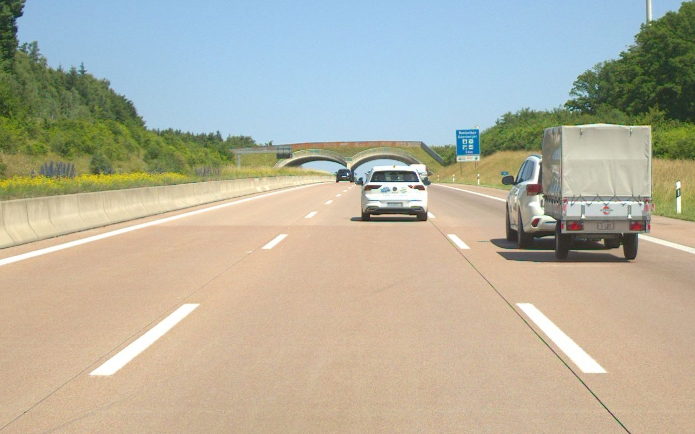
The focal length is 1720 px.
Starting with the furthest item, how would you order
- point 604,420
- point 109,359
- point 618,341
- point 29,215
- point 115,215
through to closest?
point 115,215, point 29,215, point 618,341, point 109,359, point 604,420

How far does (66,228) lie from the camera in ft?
115

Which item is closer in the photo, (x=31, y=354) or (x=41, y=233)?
(x=31, y=354)

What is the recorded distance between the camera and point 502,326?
52.5 ft

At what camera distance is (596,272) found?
2385 centimetres

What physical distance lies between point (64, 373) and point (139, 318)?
4377mm

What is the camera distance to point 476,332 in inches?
608

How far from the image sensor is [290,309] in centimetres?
1775

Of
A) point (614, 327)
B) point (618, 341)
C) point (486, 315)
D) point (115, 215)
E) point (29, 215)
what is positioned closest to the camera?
point (618, 341)

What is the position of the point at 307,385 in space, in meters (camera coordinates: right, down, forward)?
(-0.28, 1.15, 11.82)

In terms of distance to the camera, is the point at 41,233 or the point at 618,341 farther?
the point at 41,233

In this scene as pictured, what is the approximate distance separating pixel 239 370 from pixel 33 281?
9750 mm

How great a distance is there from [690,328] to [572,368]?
331cm

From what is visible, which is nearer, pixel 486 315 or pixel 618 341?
pixel 618 341

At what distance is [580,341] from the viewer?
48.1 ft

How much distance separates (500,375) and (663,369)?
4.24 feet

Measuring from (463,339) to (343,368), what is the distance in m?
2.29

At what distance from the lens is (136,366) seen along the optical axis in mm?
12878

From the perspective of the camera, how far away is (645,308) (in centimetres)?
1786

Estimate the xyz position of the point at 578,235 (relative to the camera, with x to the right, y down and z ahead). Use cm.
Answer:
(393, 31, 2925)

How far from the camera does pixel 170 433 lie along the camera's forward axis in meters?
9.80

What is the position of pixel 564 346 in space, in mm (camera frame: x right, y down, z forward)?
(1790, 1068, 14217)

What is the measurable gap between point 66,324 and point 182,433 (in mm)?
6596
